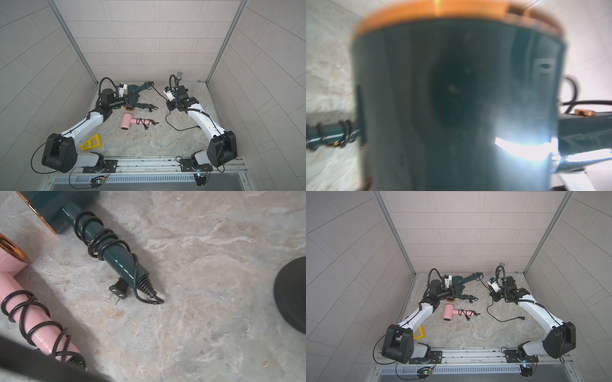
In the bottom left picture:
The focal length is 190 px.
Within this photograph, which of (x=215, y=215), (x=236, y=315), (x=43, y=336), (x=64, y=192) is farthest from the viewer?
(x=215, y=215)

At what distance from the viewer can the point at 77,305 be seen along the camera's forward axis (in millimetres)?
317

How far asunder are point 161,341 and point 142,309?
5.4 cm

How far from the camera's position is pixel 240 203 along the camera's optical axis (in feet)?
1.14

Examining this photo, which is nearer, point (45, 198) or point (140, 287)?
point (140, 287)

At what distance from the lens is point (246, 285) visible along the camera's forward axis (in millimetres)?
300

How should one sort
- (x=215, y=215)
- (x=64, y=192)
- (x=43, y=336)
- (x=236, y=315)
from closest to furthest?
(x=43, y=336), (x=236, y=315), (x=64, y=192), (x=215, y=215)

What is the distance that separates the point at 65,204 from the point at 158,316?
221mm

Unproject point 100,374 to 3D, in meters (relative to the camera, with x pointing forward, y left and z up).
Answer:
(0.281, 0.075, -0.119)

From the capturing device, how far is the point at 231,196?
0.35 meters

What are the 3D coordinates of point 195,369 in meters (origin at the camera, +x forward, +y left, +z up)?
(0.271, -0.061, -0.111)

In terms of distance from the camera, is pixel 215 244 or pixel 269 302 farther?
pixel 215 244

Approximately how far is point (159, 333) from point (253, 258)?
18.9 centimetres

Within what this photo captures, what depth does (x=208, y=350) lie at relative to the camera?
27.7 centimetres

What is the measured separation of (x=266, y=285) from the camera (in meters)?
0.30

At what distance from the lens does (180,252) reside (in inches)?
12.91

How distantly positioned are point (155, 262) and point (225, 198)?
170mm

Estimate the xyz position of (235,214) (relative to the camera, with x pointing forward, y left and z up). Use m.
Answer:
(0.340, -0.145, 0.117)

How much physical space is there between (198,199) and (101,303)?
24.4 cm

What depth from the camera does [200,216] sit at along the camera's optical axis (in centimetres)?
34.5

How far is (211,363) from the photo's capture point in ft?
0.89

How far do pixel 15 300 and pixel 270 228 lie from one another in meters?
0.41

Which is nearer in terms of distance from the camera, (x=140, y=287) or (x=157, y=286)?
(x=140, y=287)
